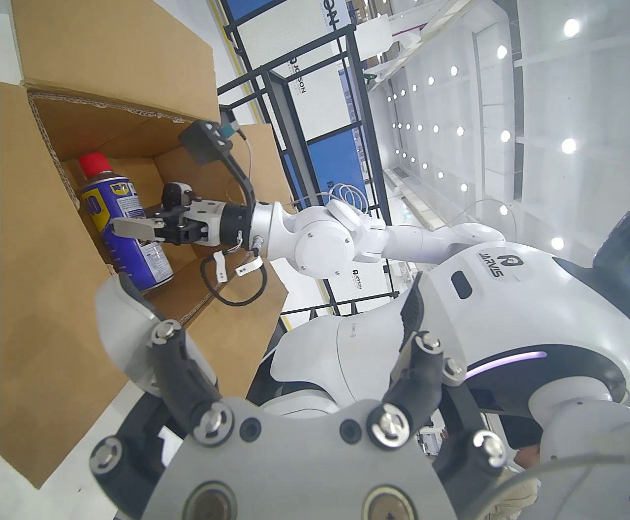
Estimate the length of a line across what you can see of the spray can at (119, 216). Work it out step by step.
Actual size ~ 19.2 cm
Edges: (89, 154), (153, 286)
Apparent size = sqrt((153 - 89)**2 + (286 - 154)**2) = 147 px
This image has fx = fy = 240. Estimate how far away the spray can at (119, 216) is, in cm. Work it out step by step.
Distance = focal length * actual size / apparent size = 240 * 19.2 / 147 = 31.3 cm
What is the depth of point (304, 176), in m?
1.12
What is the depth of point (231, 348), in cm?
29.8
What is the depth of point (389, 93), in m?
5.50
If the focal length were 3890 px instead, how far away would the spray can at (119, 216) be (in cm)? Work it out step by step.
Distance = focal length * actual size / apparent size = 3890 * 19.2 / 147 = 508.1 cm
